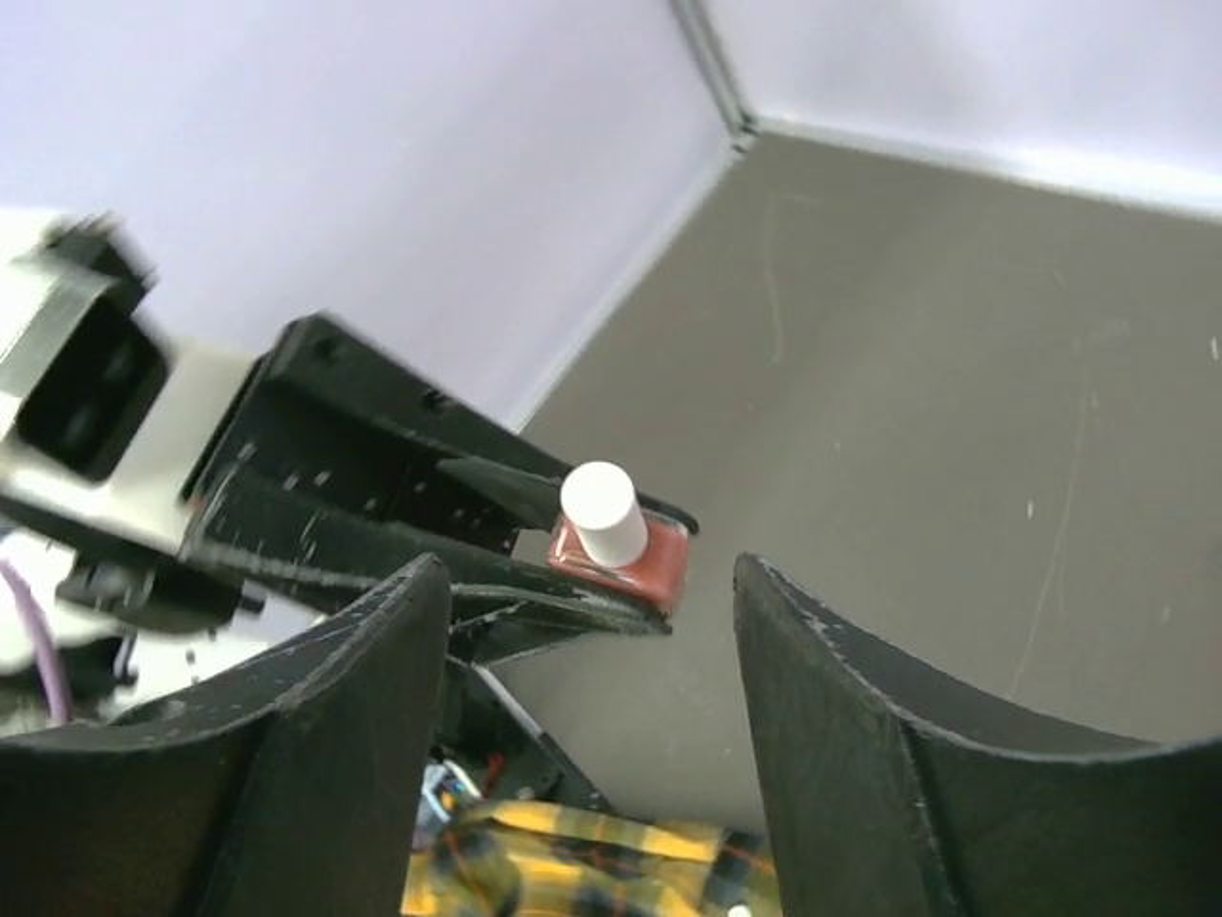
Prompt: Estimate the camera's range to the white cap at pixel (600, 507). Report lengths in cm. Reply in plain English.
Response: Relative to the camera, the white cap at pixel (600, 507) sits at a depth of 16.2 centimetres.

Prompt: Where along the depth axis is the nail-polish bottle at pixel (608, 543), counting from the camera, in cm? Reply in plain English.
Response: The camera is separated from the nail-polish bottle at pixel (608, 543) by 17.0 centimetres.

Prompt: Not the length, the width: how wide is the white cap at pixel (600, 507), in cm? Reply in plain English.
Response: The span of the white cap at pixel (600, 507) from edge to edge is 1.5 centimetres.

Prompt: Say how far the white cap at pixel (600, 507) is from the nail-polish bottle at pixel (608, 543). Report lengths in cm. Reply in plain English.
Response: In the real scene, the white cap at pixel (600, 507) and the nail-polish bottle at pixel (608, 543) are separated by 1.2 centimetres, point to point.

